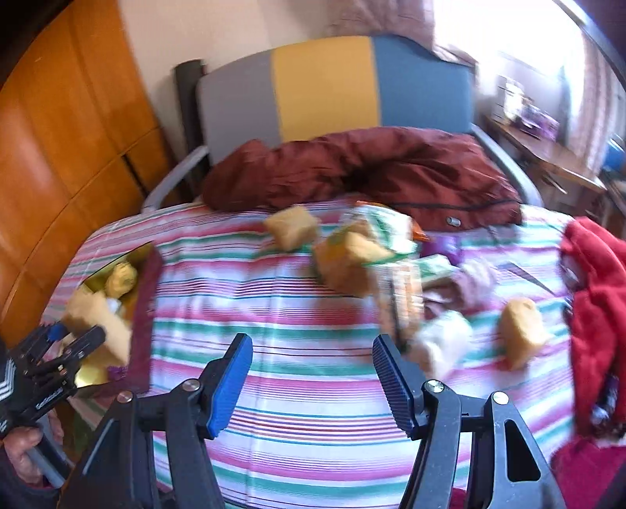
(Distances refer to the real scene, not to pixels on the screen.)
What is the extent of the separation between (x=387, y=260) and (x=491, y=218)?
9.64 inches

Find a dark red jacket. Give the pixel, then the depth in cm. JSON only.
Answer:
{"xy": [372, 176], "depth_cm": 40.8}

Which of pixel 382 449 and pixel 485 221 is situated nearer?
pixel 382 449

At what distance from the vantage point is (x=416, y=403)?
2.61 inches

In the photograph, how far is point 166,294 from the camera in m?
0.359

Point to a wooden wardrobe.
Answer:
[67, 129]

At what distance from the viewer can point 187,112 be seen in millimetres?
836

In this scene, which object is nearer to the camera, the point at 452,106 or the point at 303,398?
the point at 303,398

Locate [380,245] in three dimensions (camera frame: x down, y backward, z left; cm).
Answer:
(-3.1, -27.9, -8.2)

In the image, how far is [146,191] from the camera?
100.8 cm

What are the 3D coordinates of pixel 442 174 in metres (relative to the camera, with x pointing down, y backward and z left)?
(-0.167, -0.343, -0.225)

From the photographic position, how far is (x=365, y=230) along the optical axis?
29.5 cm

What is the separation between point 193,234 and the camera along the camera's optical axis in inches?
17.49

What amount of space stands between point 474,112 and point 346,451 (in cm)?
130.1

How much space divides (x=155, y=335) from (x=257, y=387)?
195mm

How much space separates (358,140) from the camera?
368 millimetres

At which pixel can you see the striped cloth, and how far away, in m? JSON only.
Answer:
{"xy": [313, 411], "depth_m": 0.224}

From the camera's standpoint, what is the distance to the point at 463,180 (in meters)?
0.333

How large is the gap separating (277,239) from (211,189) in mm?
229

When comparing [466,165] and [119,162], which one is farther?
[119,162]
